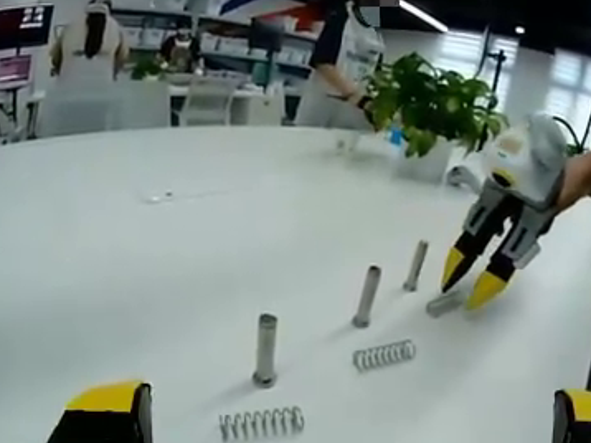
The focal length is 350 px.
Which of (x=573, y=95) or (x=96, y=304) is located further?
(x=573, y=95)

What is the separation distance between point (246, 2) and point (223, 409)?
17.817ft

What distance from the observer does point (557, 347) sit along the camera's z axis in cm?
27.4

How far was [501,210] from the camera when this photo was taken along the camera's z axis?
1.035 feet

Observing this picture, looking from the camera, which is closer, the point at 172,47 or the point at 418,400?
the point at 418,400

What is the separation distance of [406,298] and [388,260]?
83 millimetres

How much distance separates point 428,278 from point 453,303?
53 millimetres

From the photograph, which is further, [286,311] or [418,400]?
[286,311]

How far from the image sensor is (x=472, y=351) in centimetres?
27.4

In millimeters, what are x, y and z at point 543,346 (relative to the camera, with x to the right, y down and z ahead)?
(252, 132, 278)

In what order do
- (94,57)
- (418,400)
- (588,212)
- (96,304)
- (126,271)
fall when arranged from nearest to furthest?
(418,400) < (96,304) < (126,271) < (588,212) < (94,57)

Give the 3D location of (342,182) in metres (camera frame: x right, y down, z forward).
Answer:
(0.098, -0.082, 0.730)

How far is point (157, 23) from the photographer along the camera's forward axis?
380.0 cm

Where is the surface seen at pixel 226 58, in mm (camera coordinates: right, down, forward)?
(-1040, -2250, 4476)

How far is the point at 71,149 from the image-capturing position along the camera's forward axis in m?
0.73

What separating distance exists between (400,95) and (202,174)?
0.53 m

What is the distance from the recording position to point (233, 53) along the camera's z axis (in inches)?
177.06

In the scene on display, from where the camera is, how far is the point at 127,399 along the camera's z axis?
0.09 metres

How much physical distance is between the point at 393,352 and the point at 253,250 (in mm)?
205

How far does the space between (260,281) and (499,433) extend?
25.9cm

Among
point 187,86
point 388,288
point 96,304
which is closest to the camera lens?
point 96,304

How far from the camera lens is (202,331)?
0.27m

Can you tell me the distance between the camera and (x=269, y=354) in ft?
0.72
